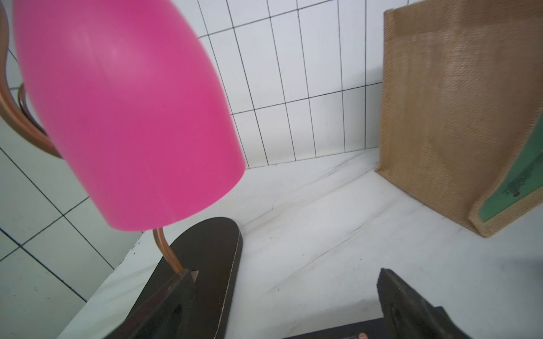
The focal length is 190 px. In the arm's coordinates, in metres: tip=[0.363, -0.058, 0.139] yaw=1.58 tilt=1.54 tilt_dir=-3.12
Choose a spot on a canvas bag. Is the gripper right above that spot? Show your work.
Canvas bag: at (461, 151)
Going straight down, the gripper lands: below the image
Gap right in the image ≈ 0.203 m
Gap up in the image ≈ 0.144 m
Image right, in the arm's axes = (cos(yaw), sin(yaw)) = (cos(1.58), sin(1.58)) = (-0.009, 1.000)
Image up, in the arm's axes = (-sin(yaw), cos(yaw)) = (-1.000, -0.009)
Move = gap right × image right + gap up × image up = 0.203 × (-0.009, 1.000) + 0.144 × (-1.000, -0.009) = (-0.146, 0.202) m
Goal = tip + move = (0.363, -0.058) + (-0.146, 0.202) = (0.217, 0.144) m
Distance to move = √((-0.146)² + 0.202²) = 0.249 m
Lined up (within 0.02 m)? 0.249 ≥ 0.02, so no
